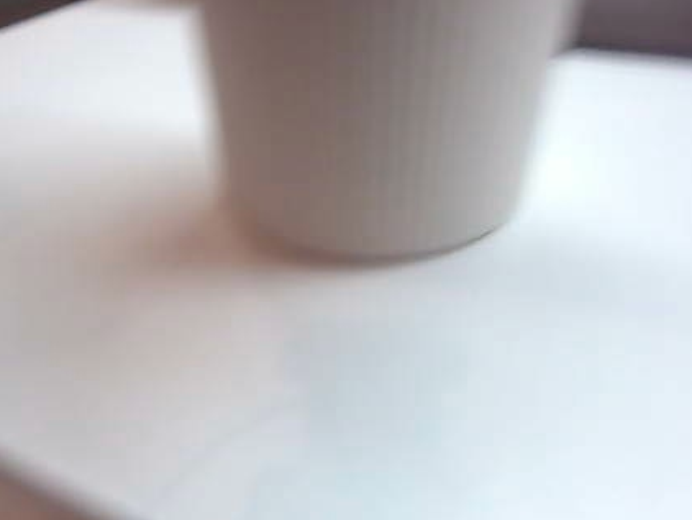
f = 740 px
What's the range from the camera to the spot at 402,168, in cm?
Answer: Approx. 36.9 cm
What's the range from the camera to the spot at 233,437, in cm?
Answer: Approx. 29.6 cm
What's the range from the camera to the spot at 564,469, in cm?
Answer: Approx. 27.7 cm
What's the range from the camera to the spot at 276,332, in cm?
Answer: Approx. 35.3 cm
